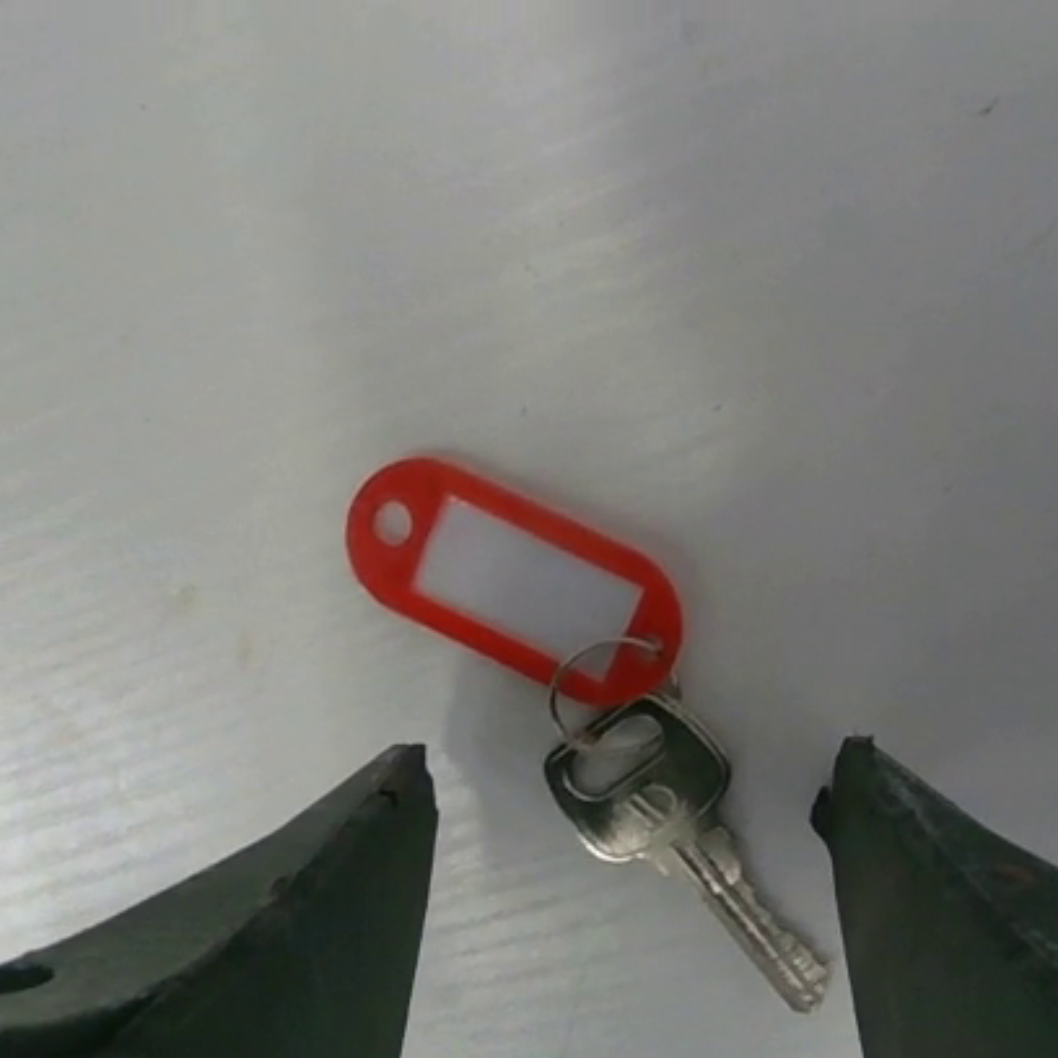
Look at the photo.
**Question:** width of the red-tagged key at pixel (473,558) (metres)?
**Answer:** 0.023 m

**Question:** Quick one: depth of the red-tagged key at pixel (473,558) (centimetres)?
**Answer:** 15.4 cm

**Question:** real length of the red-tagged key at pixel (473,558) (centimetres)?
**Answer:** 4.9 cm

